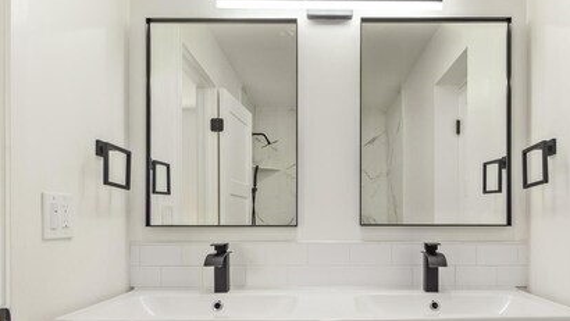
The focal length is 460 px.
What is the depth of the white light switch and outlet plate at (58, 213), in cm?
128.3
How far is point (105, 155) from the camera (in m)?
1.53
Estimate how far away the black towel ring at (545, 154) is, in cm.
156.8
